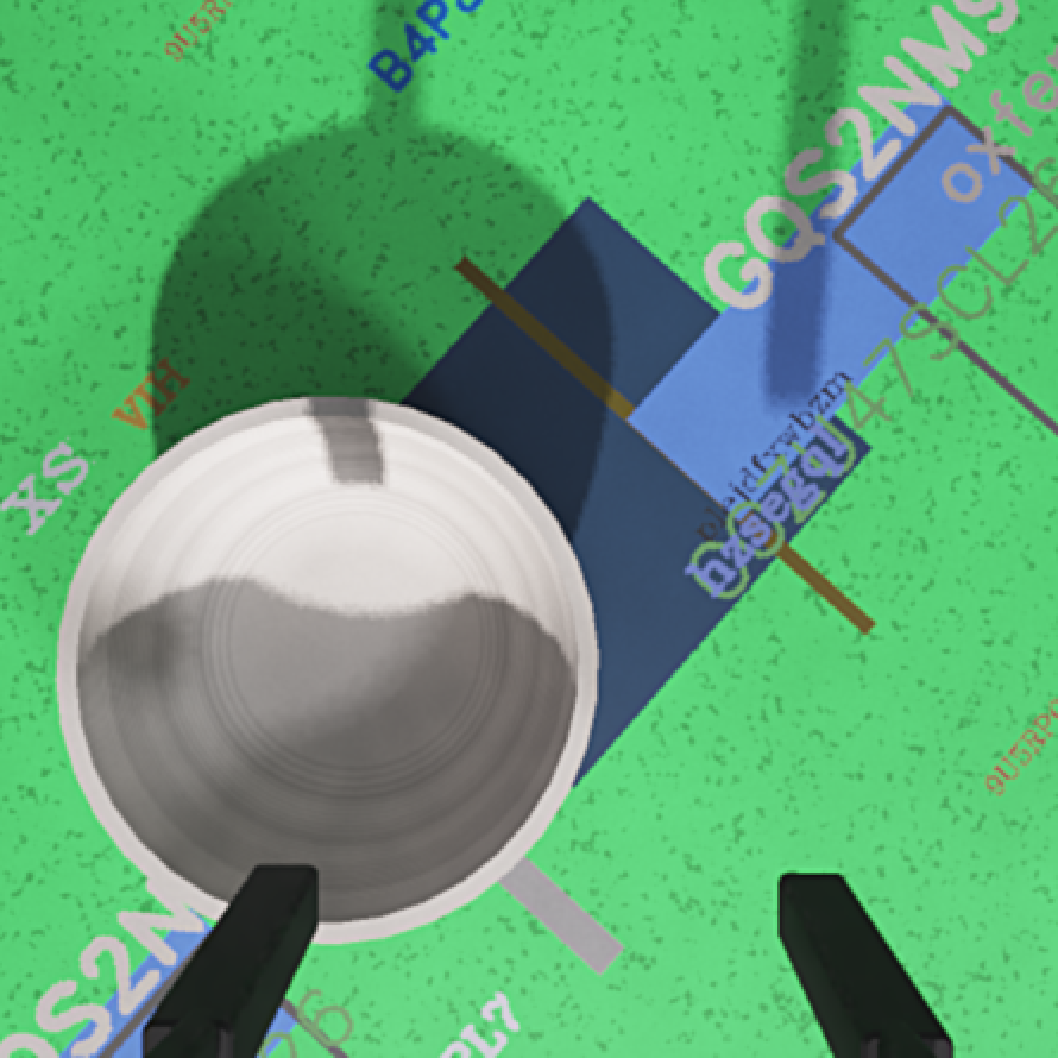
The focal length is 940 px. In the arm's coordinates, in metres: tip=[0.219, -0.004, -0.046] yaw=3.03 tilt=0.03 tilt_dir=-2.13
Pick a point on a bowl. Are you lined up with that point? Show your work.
Bowl: pixel (329, 664)
Going straight down, the gripper lands at: (546, 804)
Gap right in the picture ≈ -0.039 m
Gap up in the picture ≈ 0.026 m
Picture right, in the arm's axes = (cos(yaw), sin(yaw)) = (cos(3.03), sin(3.03)) = (-0.994, 0.111)
Picture up, in the arm's axes = (-sin(yaw), cos(yaw)) = (-0.111, -0.994)
Move = gap right × picture right + gap up × picture up = -0.039 × (-0.994, 0.111) + 0.026 × (-0.111, -0.994) = (0.036, -0.030) m
Goal = tip + move = (0.219, -0.004) + (0.036, -0.030) = (0.255, -0.034) m
Length of the move = √(0.036² + (-0.030)²) = 0.047 m
Lined up (within 0.02 m)? 0.047 ≥ 0.02, so no
